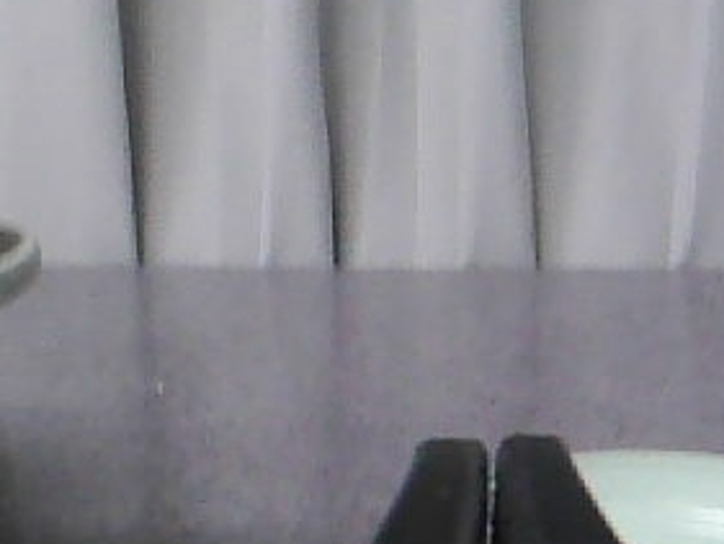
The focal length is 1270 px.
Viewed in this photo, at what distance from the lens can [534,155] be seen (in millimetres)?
795

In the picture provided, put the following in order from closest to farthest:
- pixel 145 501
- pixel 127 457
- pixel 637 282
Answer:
pixel 145 501 → pixel 127 457 → pixel 637 282

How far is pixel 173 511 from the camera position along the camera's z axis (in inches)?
19.81

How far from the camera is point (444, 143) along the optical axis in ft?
2.60

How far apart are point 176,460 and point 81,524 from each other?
0.06 m

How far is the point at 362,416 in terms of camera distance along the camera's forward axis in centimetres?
58.4

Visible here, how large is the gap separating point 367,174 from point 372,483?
32.9 cm

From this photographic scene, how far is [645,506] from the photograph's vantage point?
449 millimetres

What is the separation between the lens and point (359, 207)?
0.82 metres

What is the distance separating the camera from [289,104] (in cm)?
78.4

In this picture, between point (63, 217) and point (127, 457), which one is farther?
point (63, 217)

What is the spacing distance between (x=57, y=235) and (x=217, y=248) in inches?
3.86

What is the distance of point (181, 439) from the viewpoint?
22.30 inches

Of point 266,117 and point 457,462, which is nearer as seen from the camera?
point 457,462

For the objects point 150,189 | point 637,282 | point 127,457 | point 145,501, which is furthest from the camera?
point 150,189

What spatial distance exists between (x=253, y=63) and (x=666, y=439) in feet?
1.22

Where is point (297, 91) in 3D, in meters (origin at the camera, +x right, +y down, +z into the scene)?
(-0.038, -0.110, 0.781)

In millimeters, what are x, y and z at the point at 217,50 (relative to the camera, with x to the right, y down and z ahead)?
(-88, -137, 798)

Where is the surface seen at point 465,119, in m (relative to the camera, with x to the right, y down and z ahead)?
(0.064, -0.094, 0.780)

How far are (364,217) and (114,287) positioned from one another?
15.8 cm

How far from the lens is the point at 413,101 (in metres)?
0.80

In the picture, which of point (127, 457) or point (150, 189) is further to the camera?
point (150, 189)

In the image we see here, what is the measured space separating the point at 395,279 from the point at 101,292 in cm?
17.4
